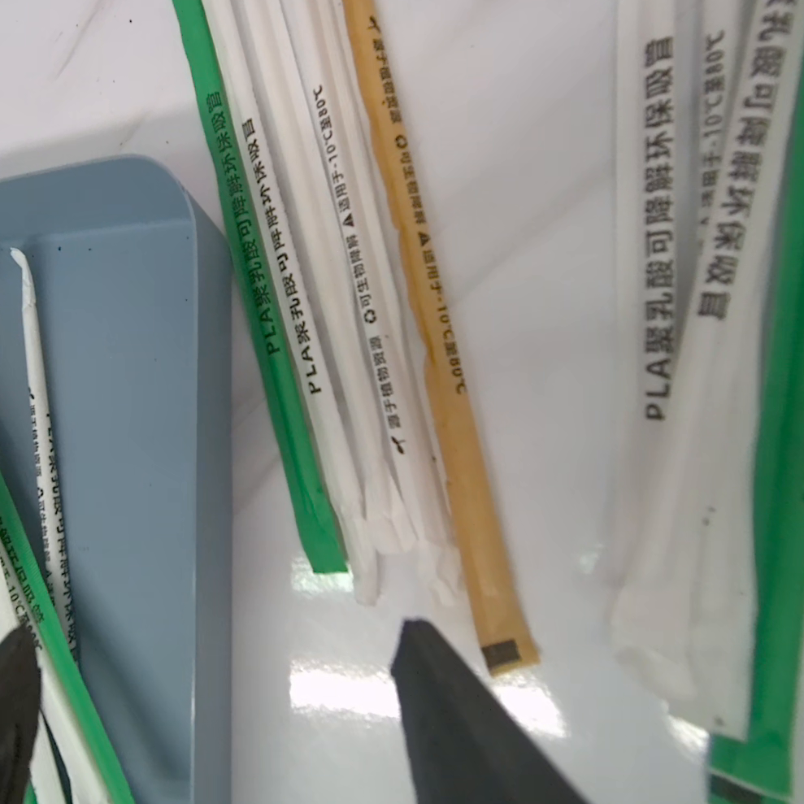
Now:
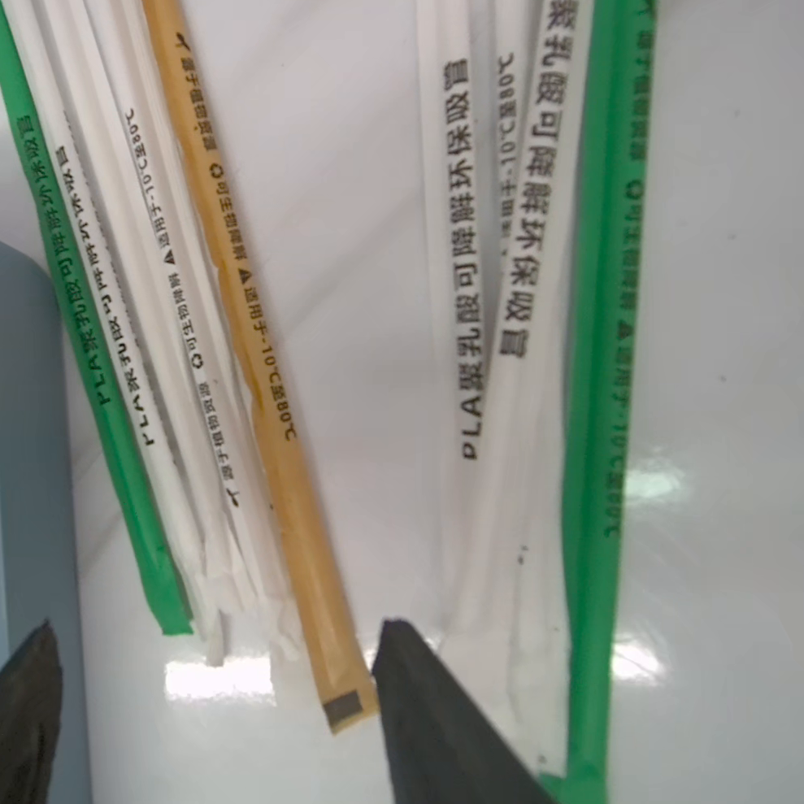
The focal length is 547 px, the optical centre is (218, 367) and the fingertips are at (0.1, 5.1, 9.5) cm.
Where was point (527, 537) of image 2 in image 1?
[715, 499]
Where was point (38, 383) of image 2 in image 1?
[218, 329]
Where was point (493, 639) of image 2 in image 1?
[673, 596]
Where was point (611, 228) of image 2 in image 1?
out of view
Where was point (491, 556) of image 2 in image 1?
[676, 513]
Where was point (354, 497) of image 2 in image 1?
[522, 453]
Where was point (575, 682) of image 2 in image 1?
[760, 648]
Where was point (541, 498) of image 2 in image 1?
[732, 462]
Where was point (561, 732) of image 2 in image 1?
[742, 696]
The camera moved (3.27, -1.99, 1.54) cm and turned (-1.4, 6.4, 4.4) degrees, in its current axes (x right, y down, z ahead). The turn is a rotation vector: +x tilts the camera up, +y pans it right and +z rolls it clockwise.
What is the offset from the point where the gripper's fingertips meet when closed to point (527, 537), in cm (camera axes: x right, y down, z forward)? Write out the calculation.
Same point in image 1: (715, 499)
Lens distortion: small
Corrected for the turn = (715, 499) rotated by (1.4, -6.4, -4.4) degrees = (619, 441)
Parallax in y = 441 - 537 = -96 px
Pixels from centre = 441 - 367 = 74 px
Depth = (focal length * move down - pixels from centre * move ahead) / parallax = (547 * (-1.99) - 74 * 1.54) / (-96) = (-1088.53 - 113.96) / (-96) = -1202.49 / (-96) = 12.5 cm
Right of the camera ~ 7.1 cm
Down from the camera ~ 3.6 cm
Offset = (right, down, depth) - fingertips = (7.1, 3.6, 12.5) - (0.1, 5.1, 9.5) = (7.0, -1.5, 3.0) cm
Would the fingertips close on that exact spot? no
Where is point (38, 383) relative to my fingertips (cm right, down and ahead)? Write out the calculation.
Same point in image 1: (218, 329)
Lens distortion: small
Corrected for the turn = (218, 329) rotated by (1.4, -6.4, -4.4) degrees = (153, 318)
Parallax in x = 153 - 38 = 115 px
Pixels from centre = 153 - 218 = -65 px
Depth = (focal length * move right - pixels from centre * move ahead) / parallax = (547 * 3.27 - (-65) * 1.54) / 115 = (1788.69 - (-100.1)) / 115 = 1888.79 / 115 = 16.4 cm
Right of the camera = (x - centre x) * depth / focal length = (38 - 218) * 16.4 / 547 = -5.4 cm
Down from the camera = (y - centre y) * depth / focal length = (383 - 367) * 16.4 / 547 = 0.5 cm
Offset = (right, down, depth) - fingertips = (-5.4, 0.5, 16.4) - (0.1, 5.1, 9.5) = (-5.5, -4.6, 6.9) cm
Would the fingertips close on that exact spot? no
